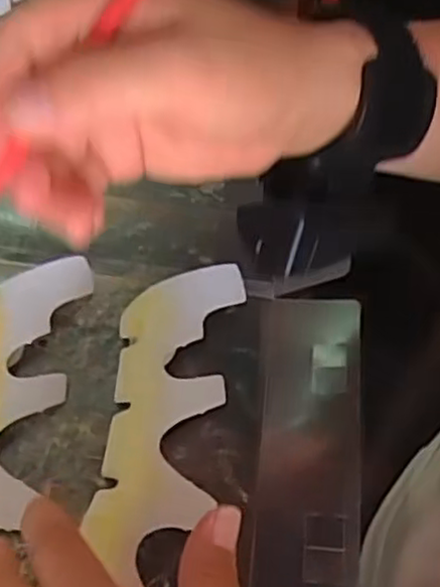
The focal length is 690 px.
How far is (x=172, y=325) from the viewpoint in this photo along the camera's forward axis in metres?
0.339

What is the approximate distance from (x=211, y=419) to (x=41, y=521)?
0.099 meters

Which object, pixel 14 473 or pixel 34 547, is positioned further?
pixel 14 473

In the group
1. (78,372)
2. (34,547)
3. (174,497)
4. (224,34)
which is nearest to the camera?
(224,34)

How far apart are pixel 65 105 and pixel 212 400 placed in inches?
6.64

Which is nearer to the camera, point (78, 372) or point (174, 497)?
point (174, 497)

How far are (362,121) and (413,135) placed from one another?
0.073 ft

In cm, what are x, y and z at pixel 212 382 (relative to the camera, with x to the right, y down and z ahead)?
(-0.4, 4.2, 32.7)

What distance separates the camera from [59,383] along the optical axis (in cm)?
32.2

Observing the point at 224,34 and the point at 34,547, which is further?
the point at 34,547

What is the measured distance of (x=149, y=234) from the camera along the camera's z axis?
37.5cm

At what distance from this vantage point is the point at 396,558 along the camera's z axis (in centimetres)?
34.8

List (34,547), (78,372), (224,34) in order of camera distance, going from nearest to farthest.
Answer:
1. (224,34)
2. (34,547)
3. (78,372)

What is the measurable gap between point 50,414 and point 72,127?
0.158 metres

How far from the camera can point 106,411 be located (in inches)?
12.56

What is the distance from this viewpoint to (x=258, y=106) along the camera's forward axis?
219mm

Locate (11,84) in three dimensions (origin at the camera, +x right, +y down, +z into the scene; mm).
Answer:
(-60, -60, 197)

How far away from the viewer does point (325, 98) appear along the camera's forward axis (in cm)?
23.8

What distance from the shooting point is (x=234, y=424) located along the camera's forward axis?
0.320 m

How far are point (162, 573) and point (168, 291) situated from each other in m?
0.134

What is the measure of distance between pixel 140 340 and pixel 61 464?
0.069 metres

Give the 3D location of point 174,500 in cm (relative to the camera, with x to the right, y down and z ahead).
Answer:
(-2.0, 8.8, 29.2)

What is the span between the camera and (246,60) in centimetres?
21.1
